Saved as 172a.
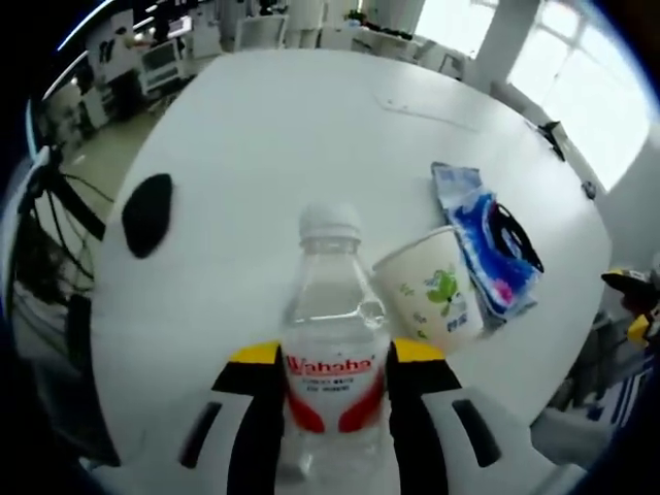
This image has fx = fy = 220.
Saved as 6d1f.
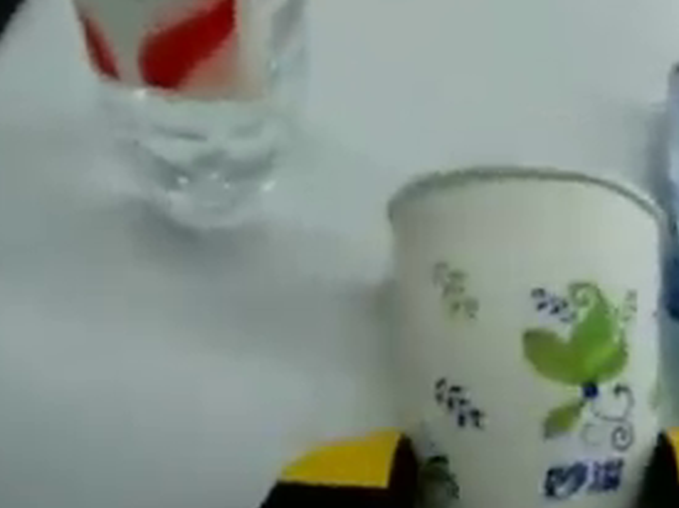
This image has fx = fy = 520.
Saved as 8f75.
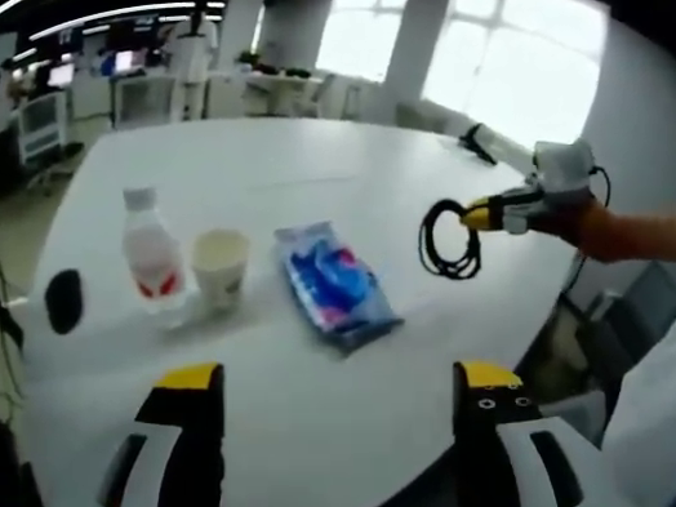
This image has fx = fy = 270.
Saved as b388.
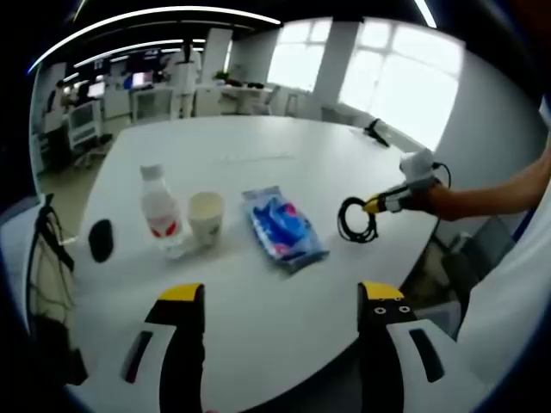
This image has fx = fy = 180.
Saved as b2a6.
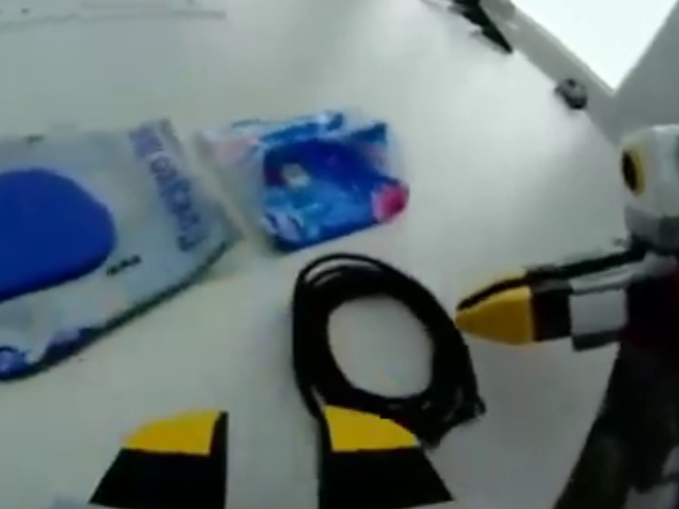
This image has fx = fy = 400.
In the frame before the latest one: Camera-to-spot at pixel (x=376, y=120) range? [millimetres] 1543
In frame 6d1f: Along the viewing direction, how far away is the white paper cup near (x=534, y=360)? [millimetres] 82
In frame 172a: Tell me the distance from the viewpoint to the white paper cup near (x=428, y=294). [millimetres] 135
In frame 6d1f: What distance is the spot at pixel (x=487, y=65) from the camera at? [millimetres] 209
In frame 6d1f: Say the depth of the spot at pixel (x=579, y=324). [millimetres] 82
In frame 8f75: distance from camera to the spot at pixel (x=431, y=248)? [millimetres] 324
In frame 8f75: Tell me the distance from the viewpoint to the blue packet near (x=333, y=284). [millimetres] 345
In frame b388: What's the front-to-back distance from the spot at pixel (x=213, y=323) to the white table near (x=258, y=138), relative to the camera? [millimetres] 577
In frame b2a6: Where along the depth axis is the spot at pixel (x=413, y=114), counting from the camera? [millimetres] 431
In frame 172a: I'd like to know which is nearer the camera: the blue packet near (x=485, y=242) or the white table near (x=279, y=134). blue packet
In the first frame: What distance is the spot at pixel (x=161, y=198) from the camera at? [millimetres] 175
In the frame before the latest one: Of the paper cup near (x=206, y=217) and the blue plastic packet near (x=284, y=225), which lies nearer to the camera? paper cup
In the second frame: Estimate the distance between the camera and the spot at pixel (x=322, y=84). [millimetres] 196
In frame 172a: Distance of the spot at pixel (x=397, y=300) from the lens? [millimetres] 149
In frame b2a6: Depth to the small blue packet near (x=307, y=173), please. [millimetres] 267
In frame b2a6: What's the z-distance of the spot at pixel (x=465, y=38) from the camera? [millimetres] 967
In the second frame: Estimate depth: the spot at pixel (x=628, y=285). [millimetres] 86
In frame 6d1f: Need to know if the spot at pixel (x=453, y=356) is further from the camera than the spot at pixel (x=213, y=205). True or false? false
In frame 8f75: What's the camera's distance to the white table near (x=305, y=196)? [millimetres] 572
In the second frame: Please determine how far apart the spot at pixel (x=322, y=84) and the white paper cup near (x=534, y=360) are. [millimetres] 146
